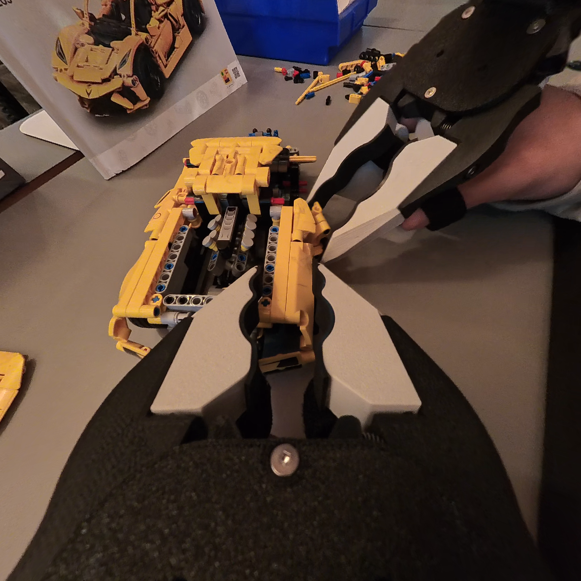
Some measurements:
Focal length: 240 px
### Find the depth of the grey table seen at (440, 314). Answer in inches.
7.1 inches.

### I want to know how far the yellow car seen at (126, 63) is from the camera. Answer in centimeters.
25.8 centimeters.

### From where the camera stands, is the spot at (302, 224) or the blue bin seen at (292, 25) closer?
The spot at (302, 224).

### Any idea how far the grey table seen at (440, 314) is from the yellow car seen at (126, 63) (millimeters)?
392 millimeters.

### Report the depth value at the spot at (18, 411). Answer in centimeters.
16.2 centimeters.

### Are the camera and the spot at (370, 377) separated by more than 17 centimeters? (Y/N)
N.

